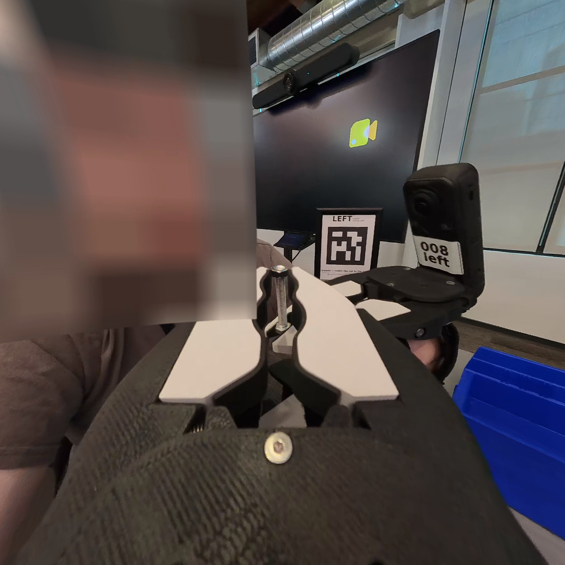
**I want to know how far the nut seen at (282, 327) is from the camera. I need it in inches.**
The camera is separated from the nut seen at (282, 327) by 6.3 inches.

**what is distance of pixel (544, 93) to the camera
I need it in inches.**
Relative to the camera, pixel (544, 93) sits at a depth of 74.1 inches.

**Pixel (430, 346) or the large dark screen seen at (336, 159), which one's closer?**
Of the large dark screen seen at (336, 159) and pixel (430, 346), the lower depth value goes to pixel (430, 346).

**Depth estimate for pixel (99, 507), please. I need it in inches.**
The depth at pixel (99, 507) is 1.7 inches.

**So how far away from us is pixel (157, 562) in this picture in inches?**
Seen from the camera, pixel (157, 562) lies at a depth of 1.5 inches.

